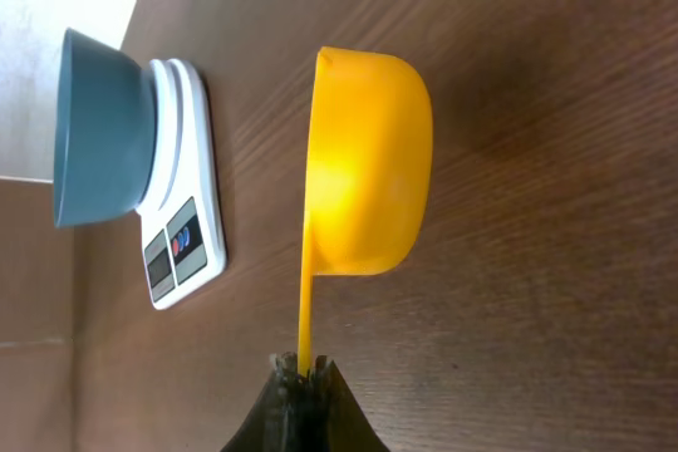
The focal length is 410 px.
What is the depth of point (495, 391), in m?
0.137
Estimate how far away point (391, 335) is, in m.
0.175
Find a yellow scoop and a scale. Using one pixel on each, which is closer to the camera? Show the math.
Yellow scoop: pixel (369, 158), depth: about 9.8 cm
Scale: pixel (177, 209), depth: about 33.6 cm
Compare the depths: 9.8 < 33.6
Answer: yellow scoop
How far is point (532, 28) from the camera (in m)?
0.133
